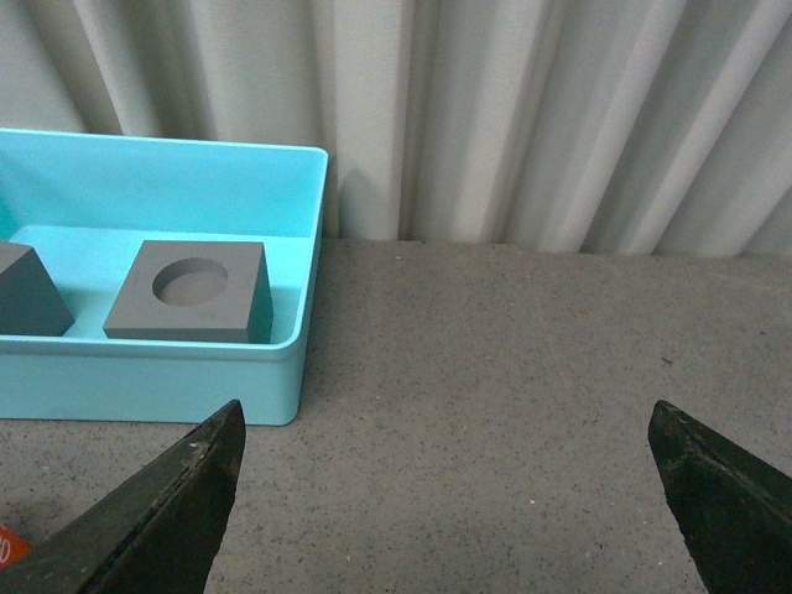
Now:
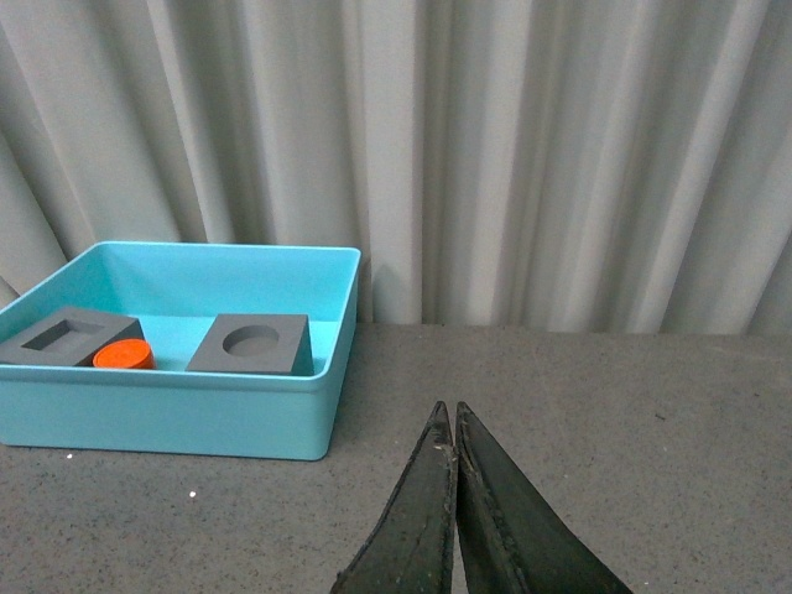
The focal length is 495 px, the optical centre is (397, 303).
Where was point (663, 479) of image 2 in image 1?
hidden
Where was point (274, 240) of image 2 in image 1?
[213, 131]
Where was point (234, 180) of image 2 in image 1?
[153, 46]
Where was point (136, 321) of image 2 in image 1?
[30, 249]
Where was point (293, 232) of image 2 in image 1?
[238, 121]
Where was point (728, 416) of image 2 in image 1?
[735, 358]
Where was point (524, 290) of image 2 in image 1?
[517, 201]
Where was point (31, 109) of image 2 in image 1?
out of view
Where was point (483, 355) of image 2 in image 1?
[471, 282]
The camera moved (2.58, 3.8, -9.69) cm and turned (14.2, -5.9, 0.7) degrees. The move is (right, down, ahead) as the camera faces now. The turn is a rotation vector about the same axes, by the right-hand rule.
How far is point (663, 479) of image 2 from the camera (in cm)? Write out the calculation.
Same point in image 1: hidden, so can't triangulate
Estimated depth ≈ 41.6 cm
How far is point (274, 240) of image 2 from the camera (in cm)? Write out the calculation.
Same point in image 1: (213, 131)
Lens distortion: small
Corrected for the turn = (213, 131) rotated by (-14.2, 5.9, -0.7) degrees = (276, 265)
Disparity in y = 265 - 240 = 25 px
Pixels from centre = 265 - 303 = -38 px
Depth = (focal length * move down - pixels from centre * move ahead) / disparity = (495 * 3.8 - (-38) * (-9.69)) / 25 = (1881 - 368.22) / 25 = 1512.78 / 25 = 60.5 cm
